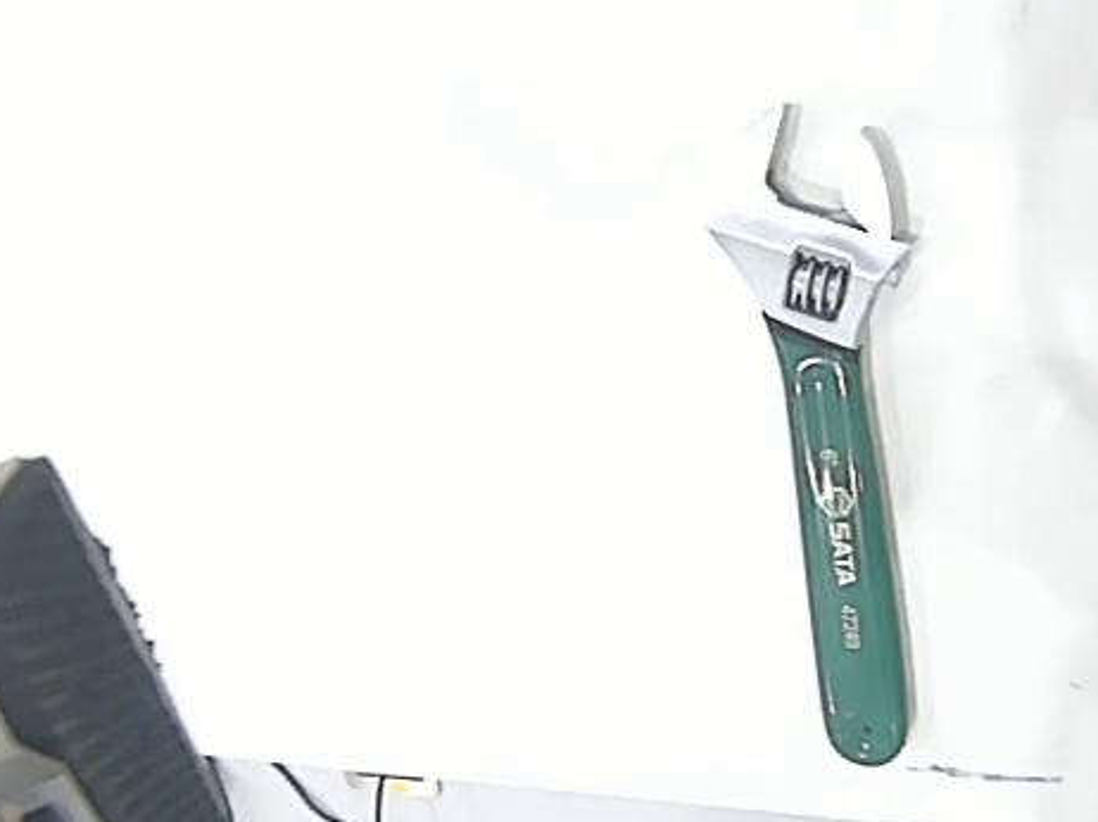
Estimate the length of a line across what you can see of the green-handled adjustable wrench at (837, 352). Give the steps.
Real size: about 12.9 cm
Endpoints: (783, 109), (907, 665)
Apparent size = sqrt((907 - 783)^2 + (665 - 109)^2) = 570 px
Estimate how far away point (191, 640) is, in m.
0.350
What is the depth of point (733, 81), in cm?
23.3
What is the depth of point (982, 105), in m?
0.220
